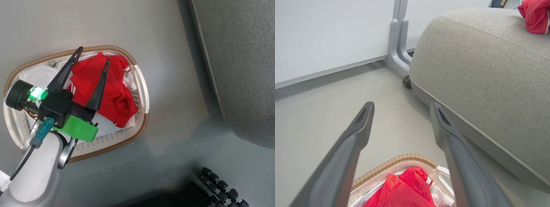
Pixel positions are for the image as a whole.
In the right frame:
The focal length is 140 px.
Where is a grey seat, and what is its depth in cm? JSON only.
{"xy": [501, 86], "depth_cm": 29.9}
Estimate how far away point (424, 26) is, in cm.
75.3
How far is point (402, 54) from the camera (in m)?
0.703
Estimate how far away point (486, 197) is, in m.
0.052
